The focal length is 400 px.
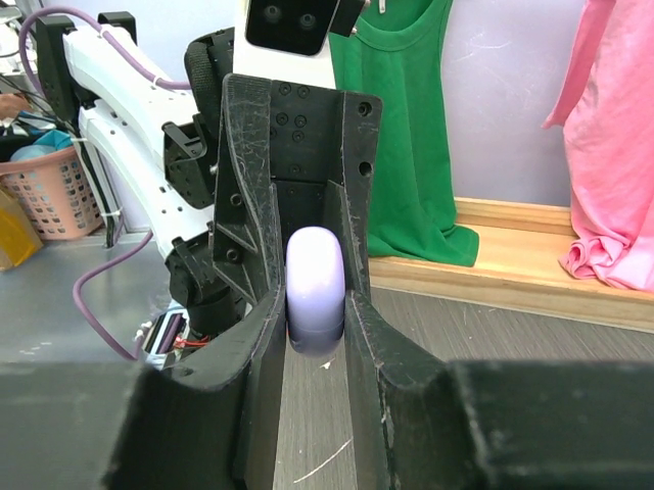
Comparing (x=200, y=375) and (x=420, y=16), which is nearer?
(x=200, y=375)

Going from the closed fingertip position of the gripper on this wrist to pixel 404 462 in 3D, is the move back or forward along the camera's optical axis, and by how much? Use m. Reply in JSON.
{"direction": "back", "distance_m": 0.093}

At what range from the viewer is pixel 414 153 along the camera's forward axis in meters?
0.632

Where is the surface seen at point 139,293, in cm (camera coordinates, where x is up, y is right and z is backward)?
(-7.0, -29.1, -63.9)

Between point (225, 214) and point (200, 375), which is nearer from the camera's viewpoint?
point (200, 375)

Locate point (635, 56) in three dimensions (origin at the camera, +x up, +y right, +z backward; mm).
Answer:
(250, 406, -515)

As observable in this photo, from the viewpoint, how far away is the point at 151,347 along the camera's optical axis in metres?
0.534

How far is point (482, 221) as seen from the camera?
0.725 metres

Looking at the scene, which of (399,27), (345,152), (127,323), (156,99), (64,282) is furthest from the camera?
(64,282)

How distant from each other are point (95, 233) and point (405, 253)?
2.020ft

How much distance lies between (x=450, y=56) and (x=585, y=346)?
493 mm

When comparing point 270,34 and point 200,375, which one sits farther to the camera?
point 270,34

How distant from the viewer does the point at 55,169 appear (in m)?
0.712

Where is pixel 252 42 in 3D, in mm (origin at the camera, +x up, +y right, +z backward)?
(109, -36, -210)

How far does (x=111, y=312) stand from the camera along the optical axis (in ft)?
1.971

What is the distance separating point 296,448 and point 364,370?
0.372 meters

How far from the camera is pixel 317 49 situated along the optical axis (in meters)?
0.217

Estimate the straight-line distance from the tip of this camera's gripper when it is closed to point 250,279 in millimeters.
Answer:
60

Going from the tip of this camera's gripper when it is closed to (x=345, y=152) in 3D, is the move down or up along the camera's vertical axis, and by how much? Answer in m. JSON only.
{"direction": "up", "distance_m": 0.067}

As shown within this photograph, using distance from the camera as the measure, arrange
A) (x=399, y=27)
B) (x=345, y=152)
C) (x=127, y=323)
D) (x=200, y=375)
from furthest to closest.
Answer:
(x=127, y=323)
(x=399, y=27)
(x=345, y=152)
(x=200, y=375)

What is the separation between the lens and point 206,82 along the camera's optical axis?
28.5 cm

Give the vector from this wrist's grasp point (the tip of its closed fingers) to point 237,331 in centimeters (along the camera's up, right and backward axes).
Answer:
(-0.3, -1.9, 4.9)

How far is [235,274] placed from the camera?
0.208m

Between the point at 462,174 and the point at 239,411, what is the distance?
2.607 ft

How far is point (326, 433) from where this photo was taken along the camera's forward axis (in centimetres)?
41.7

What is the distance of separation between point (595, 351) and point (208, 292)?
1.542ft

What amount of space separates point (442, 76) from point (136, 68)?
0.510 m
